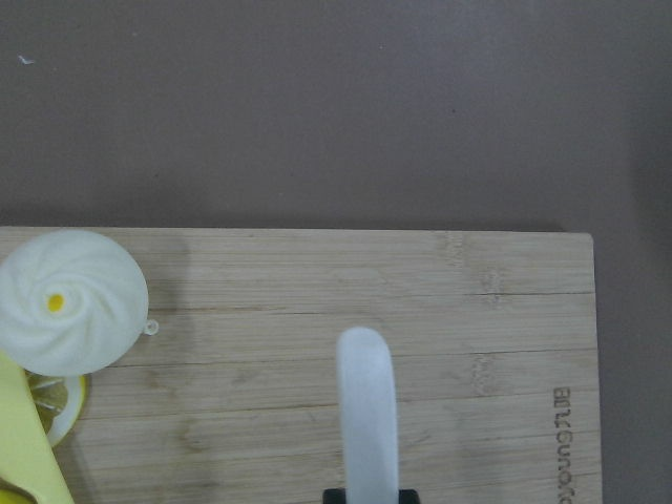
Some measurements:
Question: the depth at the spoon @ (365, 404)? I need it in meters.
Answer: 0.142 meters, roughly.

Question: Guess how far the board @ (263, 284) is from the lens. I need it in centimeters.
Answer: Depth: 23.5 centimeters.

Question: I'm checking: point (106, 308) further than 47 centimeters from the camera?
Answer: no

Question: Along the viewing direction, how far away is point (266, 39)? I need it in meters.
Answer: Close to 0.259 meters.

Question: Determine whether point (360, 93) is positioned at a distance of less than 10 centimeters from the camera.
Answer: no

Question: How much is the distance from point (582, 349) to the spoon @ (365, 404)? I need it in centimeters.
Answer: Straight line: 17.9 centimeters.

